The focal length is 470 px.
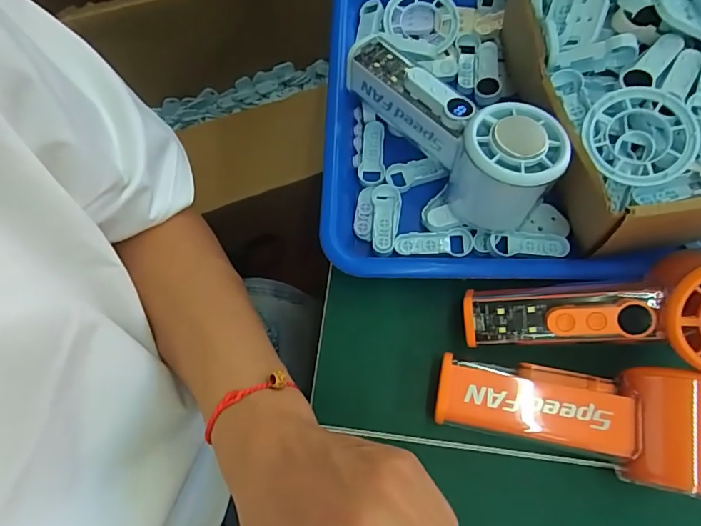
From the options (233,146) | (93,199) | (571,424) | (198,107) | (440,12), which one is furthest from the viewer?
(198,107)

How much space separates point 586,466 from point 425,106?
231 mm

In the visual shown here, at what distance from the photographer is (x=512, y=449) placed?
10.91 inches

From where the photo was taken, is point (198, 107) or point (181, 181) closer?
point (181, 181)

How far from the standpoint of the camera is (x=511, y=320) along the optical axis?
0.865 ft

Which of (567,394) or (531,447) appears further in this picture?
(531,447)

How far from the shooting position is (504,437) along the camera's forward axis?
0.28m

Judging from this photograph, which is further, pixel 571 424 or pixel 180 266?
pixel 180 266

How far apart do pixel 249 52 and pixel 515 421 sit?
88.7 centimetres

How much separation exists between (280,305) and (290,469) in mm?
289

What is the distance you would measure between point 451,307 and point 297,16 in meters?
0.71

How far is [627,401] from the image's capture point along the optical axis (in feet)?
0.80

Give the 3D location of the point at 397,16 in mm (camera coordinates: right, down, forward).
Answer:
(37, -191, 367)

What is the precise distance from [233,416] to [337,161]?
0.17m

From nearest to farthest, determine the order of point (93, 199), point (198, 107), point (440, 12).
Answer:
point (93, 199), point (440, 12), point (198, 107)

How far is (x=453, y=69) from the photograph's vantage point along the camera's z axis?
0.35 m

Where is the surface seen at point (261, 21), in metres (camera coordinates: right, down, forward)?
(-0.159, -0.430, 0.847)

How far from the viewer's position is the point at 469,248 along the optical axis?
0.31 m

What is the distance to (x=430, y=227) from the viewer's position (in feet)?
1.01

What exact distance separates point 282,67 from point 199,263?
2.125 feet

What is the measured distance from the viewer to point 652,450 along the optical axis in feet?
0.76

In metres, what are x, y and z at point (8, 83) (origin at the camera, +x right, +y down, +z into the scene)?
(-0.125, -0.066, 0.174)

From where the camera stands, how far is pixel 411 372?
0.29 meters
